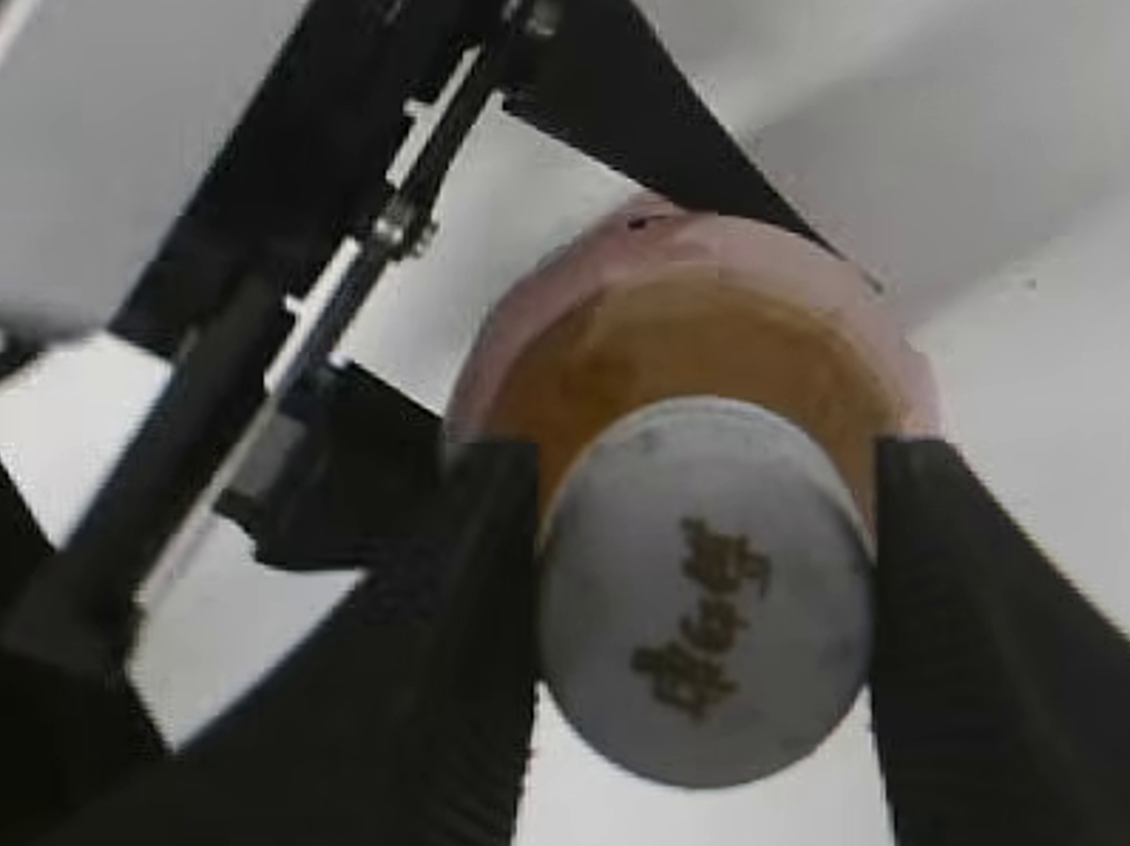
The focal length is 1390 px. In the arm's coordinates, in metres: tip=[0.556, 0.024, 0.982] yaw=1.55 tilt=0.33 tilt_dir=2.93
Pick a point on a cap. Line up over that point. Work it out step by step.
Cap: pixel (705, 600)
Where the gripper would land: (712, 546)
Gap right in the picture ≈ -0.001 m
Gap up in the picture ≈ -0.002 m
Picture right, in the arm's axes = (cos(yaw), sin(yaw)) = (cos(1.55), sin(1.55)) = (0.021, 1.000)
Picture up, in the arm's axes = (-sin(yaw), cos(yaw)) = (-1.000, 0.021)
Move = gap right × picture right + gap up × picture up = -0.001 × (0.021, 1.000) + (-0.002) × (-1.000, 0.021) = (0.002, -0.001) m
Goal = tip + move = (0.556, 0.024) + (0.002, -0.001) = (0.558, 0.023) m
Distance to move = √(0.002² + (-0.001)²) = 0.002 m
Lined up already (within 0.02 m)? 0.002 < 0.02, so yes
